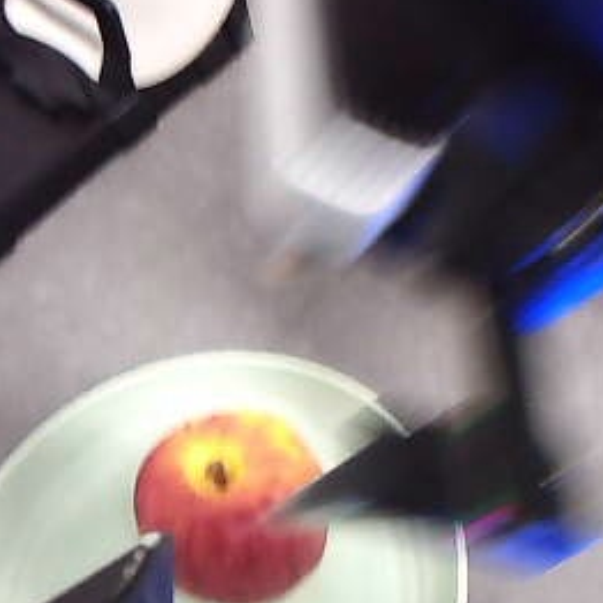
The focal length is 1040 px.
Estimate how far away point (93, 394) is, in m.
0.444
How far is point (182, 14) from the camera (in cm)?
51.7
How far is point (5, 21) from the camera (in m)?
0.557
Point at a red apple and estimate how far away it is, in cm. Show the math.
Pixel: (208, 482)
Edge pixels: (219, 416), (238, 601)
Size in pixels = √((238 - 219)² + (601 - 416)²) = 186 px
Real size ≈ 7.0 cm
Distance from the camera = focal length · real size / size in pixels = 1040 · 7.0 / 186 = 39.1 cm
